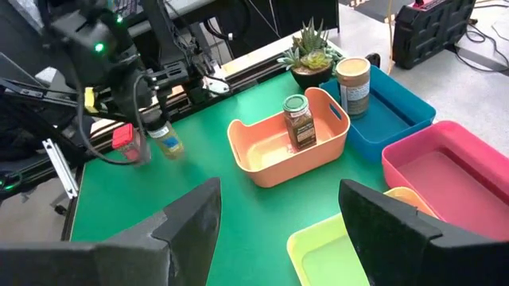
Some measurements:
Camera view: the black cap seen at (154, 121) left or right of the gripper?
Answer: Compared with the jaws, the black cap seen at (154, 121) is off to the left.
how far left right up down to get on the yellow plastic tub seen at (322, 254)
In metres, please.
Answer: The alignment correction needed for the yellow plastic tub seen at (322, 254) in the gripper's frame is 0.084 m to the right and 0.231 m down.
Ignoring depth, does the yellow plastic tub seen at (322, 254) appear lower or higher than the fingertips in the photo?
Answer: In the photo, the yellow plastic tub seen at (322, 254) appears lower than the fingertips.
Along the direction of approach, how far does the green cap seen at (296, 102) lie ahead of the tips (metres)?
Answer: Counting only the direction the gripper points, the green cap seen at (296, 102) is ahead of the jaw tips by 0.351 m.
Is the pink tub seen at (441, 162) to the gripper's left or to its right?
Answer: To grasp the pink tub seen at (441, 162), the jaws have to slide right.
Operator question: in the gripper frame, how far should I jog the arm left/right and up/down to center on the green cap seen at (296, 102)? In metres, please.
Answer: In the end effector's frame, pointing the fingers straight at the green cap seen at (296, 102) calls for a shift of 0.055 m to the right and 0.035 m down.
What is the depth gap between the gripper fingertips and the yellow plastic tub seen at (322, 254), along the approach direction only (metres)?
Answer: The forward distance from the fingertips along the gripper's pointing direction to the yellow plastic tub seen at (322, 254) is 0.203 m.
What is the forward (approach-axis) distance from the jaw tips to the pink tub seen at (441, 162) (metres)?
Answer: The fingertips would draw level with the pink tub seen at (441, 162) after a forward move of 0.291 m.
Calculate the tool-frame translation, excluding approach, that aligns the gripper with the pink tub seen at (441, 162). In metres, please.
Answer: In gripper coordinates, pointing the fingers straight at the pink tub seen at (441, 162) calls for a shift of 0.291 m to the right and 0.121 m down.
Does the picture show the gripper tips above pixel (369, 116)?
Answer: No.
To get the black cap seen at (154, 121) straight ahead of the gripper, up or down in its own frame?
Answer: To aim directly at the black cap seen at (154, 121), the end effector must shift, in its own frame, down.
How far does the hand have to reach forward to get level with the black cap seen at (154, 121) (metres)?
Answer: The approach depth from the fingertips to the black cap seen at (154, 121) is about 0.381 m.
